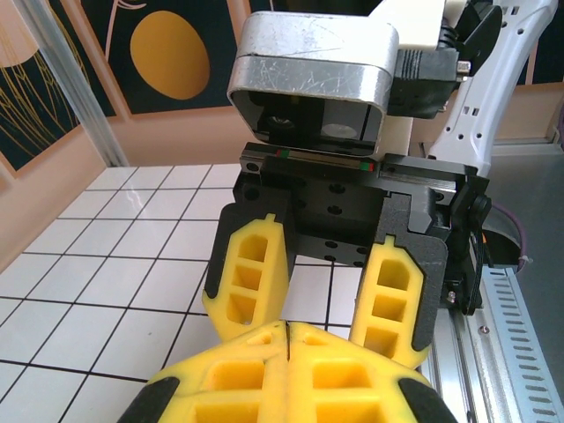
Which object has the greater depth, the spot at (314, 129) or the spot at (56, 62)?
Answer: Probably the spot at (56, 62).
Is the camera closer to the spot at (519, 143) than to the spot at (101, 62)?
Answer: Yes
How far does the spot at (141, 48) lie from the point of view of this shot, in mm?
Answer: That's 736 mm.
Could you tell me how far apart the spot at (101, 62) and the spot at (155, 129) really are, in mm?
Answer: 181 mm or so.
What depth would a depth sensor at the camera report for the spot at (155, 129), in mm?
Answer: The spot at (155, 129) sits about 862 mm away.
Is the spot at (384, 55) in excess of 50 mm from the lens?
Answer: Yes
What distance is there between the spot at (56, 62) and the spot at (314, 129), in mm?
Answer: Around 877 mm, point to point.
